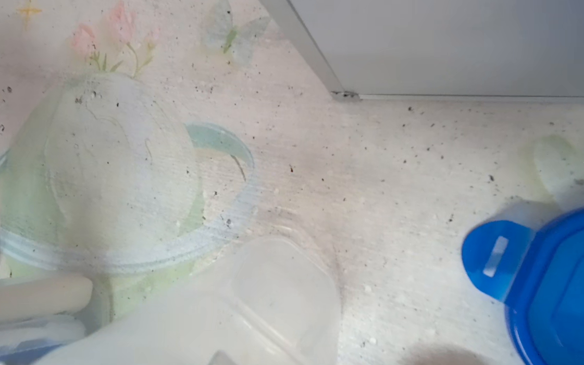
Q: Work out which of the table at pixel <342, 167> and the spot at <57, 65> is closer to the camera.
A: The table at pixel <342, 167>.
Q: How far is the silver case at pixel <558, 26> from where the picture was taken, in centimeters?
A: Approx. 10.2 cm.
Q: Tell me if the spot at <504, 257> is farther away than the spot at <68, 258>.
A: No.
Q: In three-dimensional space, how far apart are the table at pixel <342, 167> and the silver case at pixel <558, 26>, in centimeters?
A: Approx. 11.6 cm.
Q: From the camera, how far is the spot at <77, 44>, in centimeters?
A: Approx. 27.4 cm.
